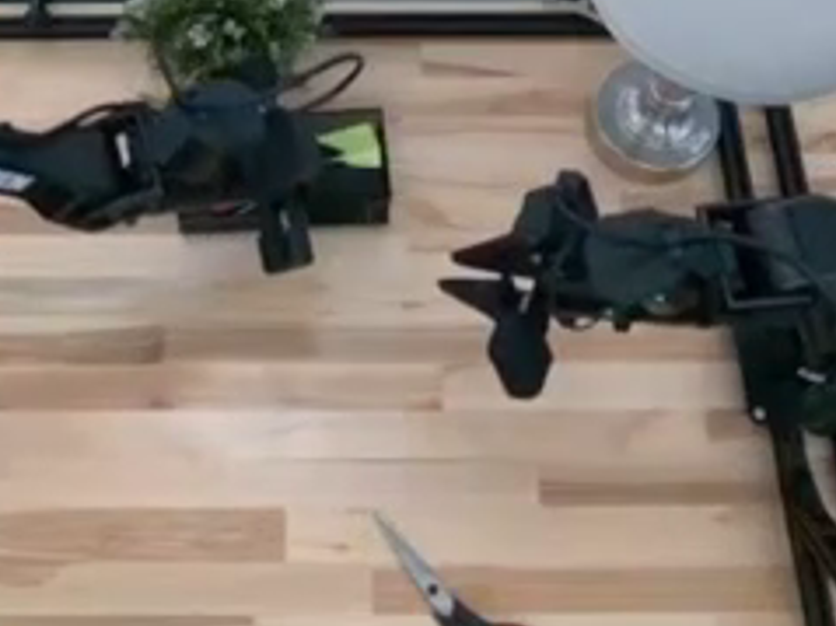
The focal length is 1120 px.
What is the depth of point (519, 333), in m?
0.781
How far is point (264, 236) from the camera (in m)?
0.956
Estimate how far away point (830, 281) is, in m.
0.718
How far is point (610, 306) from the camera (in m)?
0.793
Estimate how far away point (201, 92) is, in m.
0.844
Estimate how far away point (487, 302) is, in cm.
85.5
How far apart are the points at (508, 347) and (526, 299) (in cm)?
6.4
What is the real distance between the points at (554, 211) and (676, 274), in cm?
10.9
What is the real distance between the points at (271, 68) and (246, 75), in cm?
2.3
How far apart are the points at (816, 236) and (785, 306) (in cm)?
5.0
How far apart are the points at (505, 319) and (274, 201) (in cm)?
25.3
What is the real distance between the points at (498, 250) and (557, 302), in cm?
7.5
